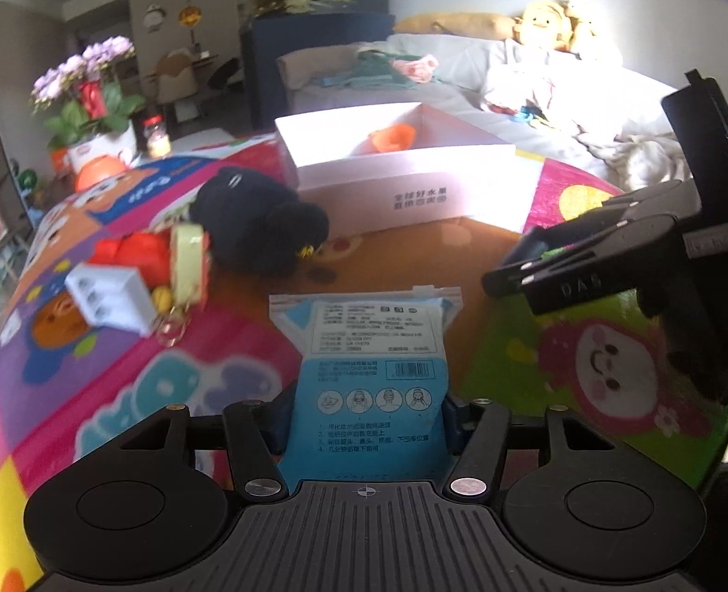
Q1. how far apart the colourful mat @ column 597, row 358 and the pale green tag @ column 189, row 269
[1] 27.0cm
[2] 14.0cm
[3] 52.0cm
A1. [1]

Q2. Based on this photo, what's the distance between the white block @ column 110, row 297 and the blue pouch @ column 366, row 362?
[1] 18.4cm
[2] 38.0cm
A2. [1]

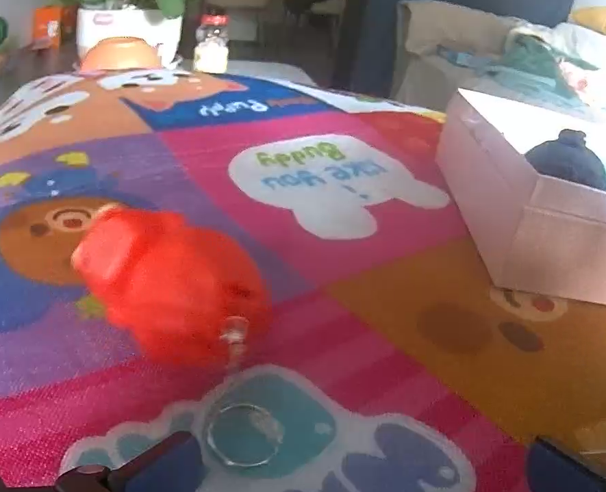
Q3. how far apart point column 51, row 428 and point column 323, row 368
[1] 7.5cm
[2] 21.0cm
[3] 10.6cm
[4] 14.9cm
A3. [3]

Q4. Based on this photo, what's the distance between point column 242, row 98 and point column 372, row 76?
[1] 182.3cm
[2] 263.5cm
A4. [1]

